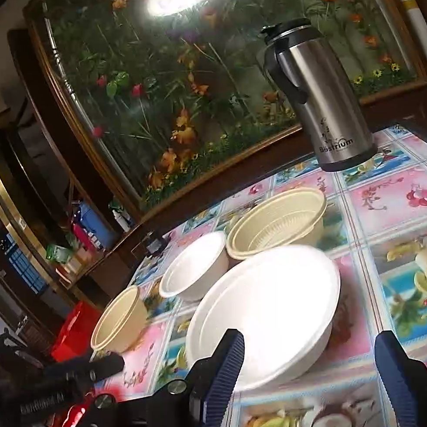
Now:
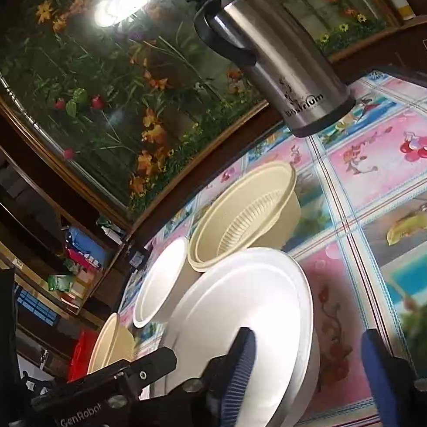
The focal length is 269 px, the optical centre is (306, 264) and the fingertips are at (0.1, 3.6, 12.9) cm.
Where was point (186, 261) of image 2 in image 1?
[224, 249]
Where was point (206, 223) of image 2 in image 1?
[242, 225]
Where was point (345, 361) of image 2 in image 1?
[348, 331]
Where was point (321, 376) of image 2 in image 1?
[329, 341]
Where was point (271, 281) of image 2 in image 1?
[304, 270]
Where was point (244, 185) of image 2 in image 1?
[278, 201]
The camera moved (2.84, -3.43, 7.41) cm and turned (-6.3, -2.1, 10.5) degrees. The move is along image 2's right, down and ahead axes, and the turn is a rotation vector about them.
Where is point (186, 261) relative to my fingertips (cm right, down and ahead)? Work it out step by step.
Match in image 1: (224, 249)
Lens distortion: too large to triangulate
Depth ≈ 27.3 cm
Right of the camera ≈ -13.2 cm
Down from the camera ≈ -0.3 cm
Offset = (right, down, depth) - fingertips = (-13.2, -0.3, 27.3) - (0.1, 3.6, 12.9) = (-13.3, -3.9, 14.4) cm
Between the fingers? no
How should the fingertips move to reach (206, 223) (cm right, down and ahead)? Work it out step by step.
Match in image 1: (242, 225)
Lens distortion: too large to triangulate
Depth ≈ 30.7 cm
Right of the camera ≈ -12.1 cm
Down from the camera ≈ -4.9 cm
Offset = (right, down, depth) - fingertips = (-12.1, -4.9, 30.7) - (0.1, 3.6, 12.9) = (-12.2, -8.5, 17.8) cm
Between the fingers? no
